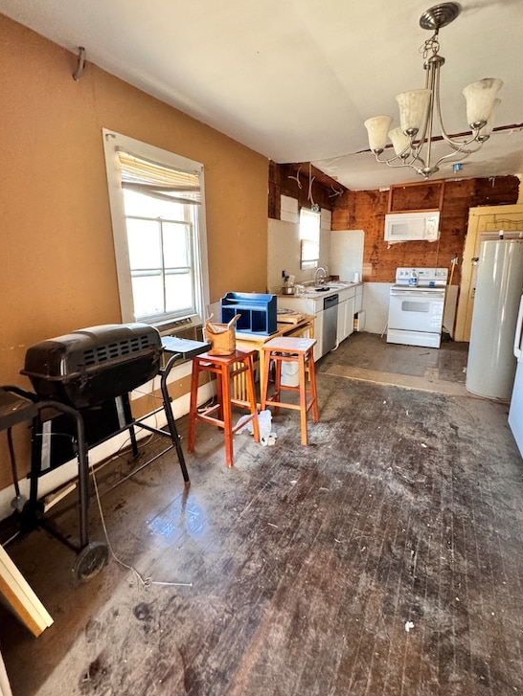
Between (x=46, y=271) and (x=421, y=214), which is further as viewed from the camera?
(x=421, y=214)

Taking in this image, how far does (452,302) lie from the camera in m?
5.09

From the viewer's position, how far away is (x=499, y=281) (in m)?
2.95

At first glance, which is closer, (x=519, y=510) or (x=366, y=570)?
(x=366, y=570)

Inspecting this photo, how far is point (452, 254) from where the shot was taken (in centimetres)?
493

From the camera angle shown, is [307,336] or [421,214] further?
[421,214]

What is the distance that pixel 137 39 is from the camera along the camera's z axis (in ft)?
5.10

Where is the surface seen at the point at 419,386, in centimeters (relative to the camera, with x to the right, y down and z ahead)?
(169, 40, 351)

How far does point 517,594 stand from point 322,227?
4897mm

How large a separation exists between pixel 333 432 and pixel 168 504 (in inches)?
52.7

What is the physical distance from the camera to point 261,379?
2.56 m

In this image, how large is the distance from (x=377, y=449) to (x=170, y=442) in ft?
5.07

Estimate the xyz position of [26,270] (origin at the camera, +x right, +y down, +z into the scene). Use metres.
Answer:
(-1.18, -0.40, 1.65)

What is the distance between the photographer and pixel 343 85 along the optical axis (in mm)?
1997

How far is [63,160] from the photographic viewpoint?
1726 mm

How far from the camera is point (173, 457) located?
2.36 metres

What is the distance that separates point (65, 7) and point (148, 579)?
2.52 metres

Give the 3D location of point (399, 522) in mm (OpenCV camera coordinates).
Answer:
(741, 922, 1791)

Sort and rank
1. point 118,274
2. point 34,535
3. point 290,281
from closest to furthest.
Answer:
point 34,535, point 118,274, point 290,281

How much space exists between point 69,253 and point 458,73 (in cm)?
251

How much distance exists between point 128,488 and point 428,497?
1790mm

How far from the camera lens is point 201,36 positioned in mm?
1525

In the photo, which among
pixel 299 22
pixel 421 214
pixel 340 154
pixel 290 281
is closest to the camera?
pixel 299 22
